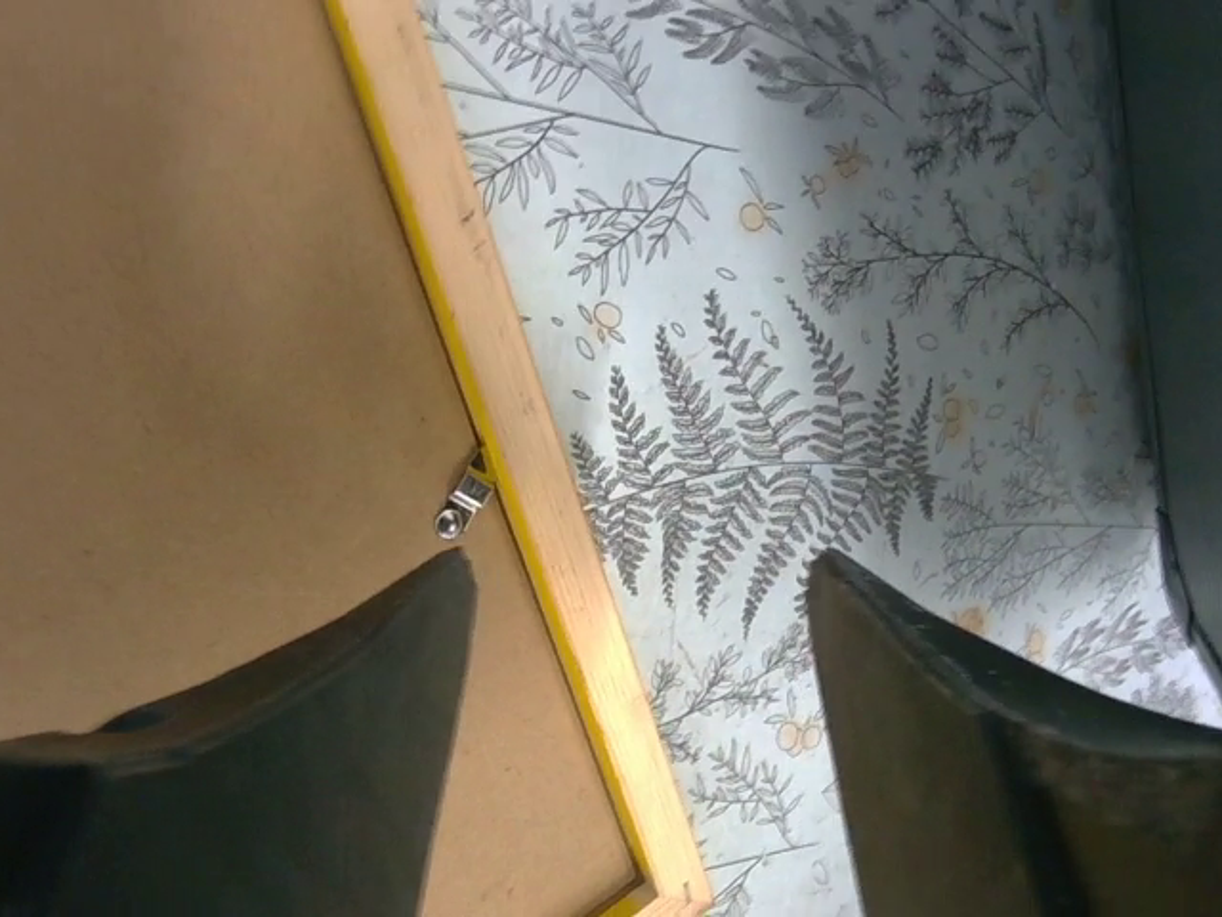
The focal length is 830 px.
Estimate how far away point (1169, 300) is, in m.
0.267
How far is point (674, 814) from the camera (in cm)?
23.3
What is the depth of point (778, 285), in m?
0.245
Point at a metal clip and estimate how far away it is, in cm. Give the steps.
Pixel: (468, 497)
Edges: (444, 537), (486, 468)
Apparent size = sqrt((486 - 444)^2 + (537 - 468)^2) = 81 px
Physical size: about 1.9 cm
Depth = focal length * physical size / apparent size = 830 * 1.9 / 81 = 19.5 cm
